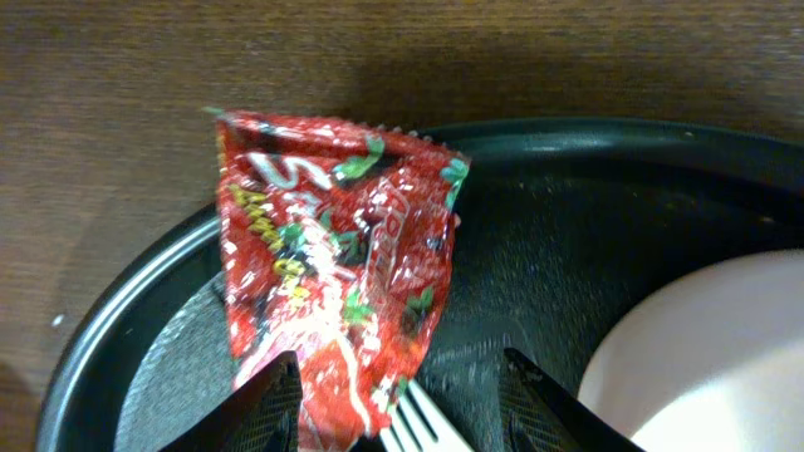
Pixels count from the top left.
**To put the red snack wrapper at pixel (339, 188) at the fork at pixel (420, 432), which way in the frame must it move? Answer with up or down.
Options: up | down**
down

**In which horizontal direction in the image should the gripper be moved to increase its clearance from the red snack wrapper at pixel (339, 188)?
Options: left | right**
right

